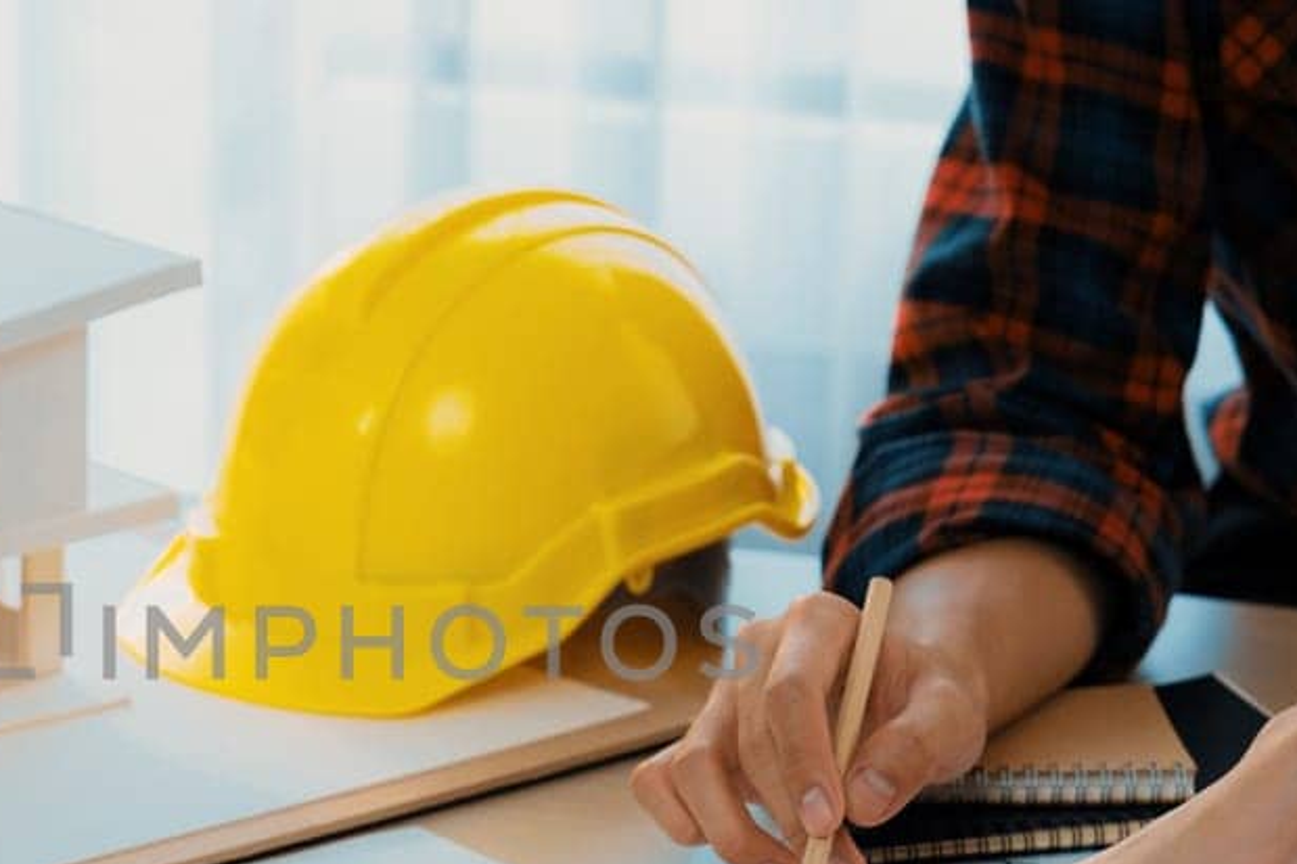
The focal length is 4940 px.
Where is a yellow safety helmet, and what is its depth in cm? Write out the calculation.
Pixel: (459, 461)
Endpoints: (137, 662), (706, 306)
Apparent size = √((706 - 137)² + (662 - 306)²) = 671 px
Actual size ≈ 24.7 cm
Depth = focal length × actual size / apparent size = 4940 × 24.7 / 671 = 181.8 cm
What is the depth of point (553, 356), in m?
1.81
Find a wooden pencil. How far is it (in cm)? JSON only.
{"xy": [839, 779], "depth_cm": 159.7}
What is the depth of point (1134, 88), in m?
1.86
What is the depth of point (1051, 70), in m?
1.85
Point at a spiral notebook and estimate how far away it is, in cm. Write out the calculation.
Pixel: (1078, 775)
Endpoints: (865, 854), (1258, 708)
Apparent size = √((1258 - 865)² + (854 - 708)²) = 419 px
Actual size ≈ 14.3 cm
Depth = focal length × actual size / apparent size = 4940 × 14.3 / 419 = 168.6 cm
